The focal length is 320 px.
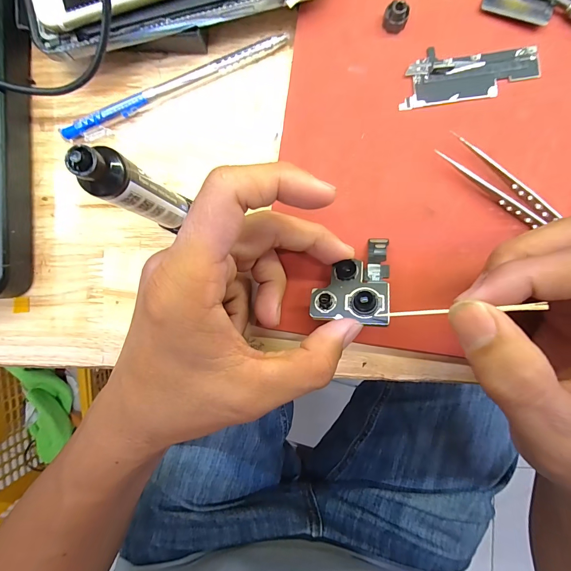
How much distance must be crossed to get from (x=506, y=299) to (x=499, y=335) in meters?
0.015

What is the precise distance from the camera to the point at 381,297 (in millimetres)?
159

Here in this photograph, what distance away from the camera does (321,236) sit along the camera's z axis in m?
0.162

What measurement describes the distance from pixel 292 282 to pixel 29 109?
18.5 cm

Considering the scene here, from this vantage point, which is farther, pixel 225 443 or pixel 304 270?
pixel 225 443

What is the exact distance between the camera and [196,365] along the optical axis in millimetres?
127

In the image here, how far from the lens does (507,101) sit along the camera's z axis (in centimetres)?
17.4

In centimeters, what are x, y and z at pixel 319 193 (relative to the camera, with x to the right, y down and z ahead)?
(1.3, -3.6, 12.6)

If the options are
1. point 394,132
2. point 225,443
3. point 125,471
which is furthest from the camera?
point 225,443

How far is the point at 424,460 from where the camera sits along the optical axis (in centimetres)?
34.9

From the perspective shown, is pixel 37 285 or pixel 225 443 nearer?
pixel 37 285

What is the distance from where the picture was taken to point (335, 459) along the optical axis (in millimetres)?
404

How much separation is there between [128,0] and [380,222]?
6.57 inches

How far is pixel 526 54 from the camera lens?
0.566 feet

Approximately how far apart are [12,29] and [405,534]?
0.499 meters

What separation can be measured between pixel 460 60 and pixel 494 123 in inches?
1.52

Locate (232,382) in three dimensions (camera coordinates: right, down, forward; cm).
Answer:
(-2.1, 3.9, 13.0)

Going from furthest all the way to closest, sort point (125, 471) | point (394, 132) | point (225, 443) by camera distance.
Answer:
point (225, 443) → point (394, 132) → point (125, 471)

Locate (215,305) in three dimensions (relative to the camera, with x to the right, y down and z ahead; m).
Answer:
(-0.026, 0.007, 0.120)

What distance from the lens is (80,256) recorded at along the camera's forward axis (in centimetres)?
19.7

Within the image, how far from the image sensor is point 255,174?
11.5cm

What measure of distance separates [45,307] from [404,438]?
0.364 metres
